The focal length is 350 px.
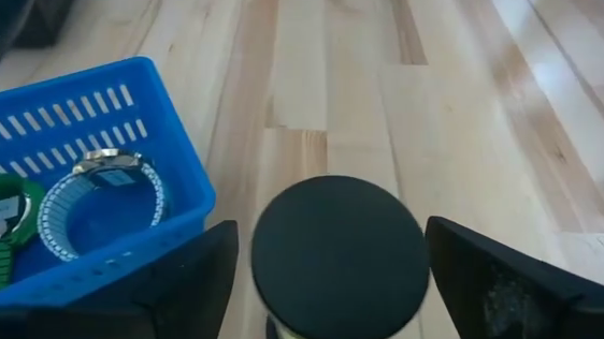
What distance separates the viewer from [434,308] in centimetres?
17.6

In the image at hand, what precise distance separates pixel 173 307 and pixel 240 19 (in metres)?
0.31

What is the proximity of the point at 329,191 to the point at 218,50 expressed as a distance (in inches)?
9.34

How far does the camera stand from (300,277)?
0.08 meters

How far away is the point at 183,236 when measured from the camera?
150 mm

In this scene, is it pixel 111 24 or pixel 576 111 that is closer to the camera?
pixel 576 111

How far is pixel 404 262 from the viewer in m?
0.09

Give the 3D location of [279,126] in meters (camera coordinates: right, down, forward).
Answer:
(-0.016, -0.031, 0.247)

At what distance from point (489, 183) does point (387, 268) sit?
0.565 ft

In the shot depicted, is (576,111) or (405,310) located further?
(576,111)

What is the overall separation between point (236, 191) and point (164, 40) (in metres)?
0.17

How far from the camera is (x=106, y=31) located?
0.30m

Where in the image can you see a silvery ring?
(103,194)

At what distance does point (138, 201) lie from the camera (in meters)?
0.20

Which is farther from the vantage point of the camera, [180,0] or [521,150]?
[180,0]

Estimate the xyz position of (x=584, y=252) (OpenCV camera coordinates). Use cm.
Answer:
(16.3, 4.8, 19.8)

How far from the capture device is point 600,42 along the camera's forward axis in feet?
1.06

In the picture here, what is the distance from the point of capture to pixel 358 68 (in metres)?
0.29
